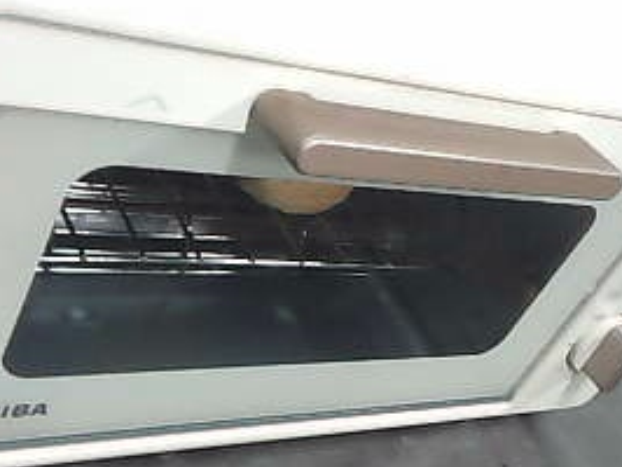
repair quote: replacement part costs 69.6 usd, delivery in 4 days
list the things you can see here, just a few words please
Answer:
oven, brown handle, glass window, wire rack, dark surface
Find the real distance, not the image one, between the point at (436, 148) and the oven at (239, 164). Use centimetres. No need to be exact. Number only.
Answer:
6
The spot at (281, 374) vs the point at (436, 148), which is nearer the lens?
Answer:
point at (436, 148)
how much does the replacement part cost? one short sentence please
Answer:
the replacement part costs 69.6 usd.
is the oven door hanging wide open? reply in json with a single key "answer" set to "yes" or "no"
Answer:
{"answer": "no"}
Which would the camera see as farther away: the spot at (560, 456) or the oven at (239, 164)?
Answer:
spot at (560, 456)
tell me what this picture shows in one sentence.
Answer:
a tilted close-up of the front of a pale countertop oven, with a brown handle and a dark window showing a wire rack inside.
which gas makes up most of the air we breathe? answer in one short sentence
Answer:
nitrogen makes up most of the air we breathe.
